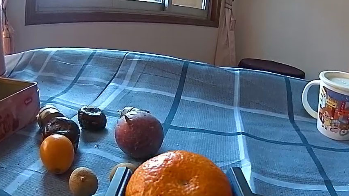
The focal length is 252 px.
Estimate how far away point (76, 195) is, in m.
0.185
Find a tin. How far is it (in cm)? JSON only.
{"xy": [11, 109], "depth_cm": 26.4}
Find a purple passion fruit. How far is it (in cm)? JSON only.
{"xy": [138, 134], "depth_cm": 24.2}
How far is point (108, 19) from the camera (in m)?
1.461
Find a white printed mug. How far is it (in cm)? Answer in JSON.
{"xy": [340, 109], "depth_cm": 33.1}
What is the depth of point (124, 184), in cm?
10.2
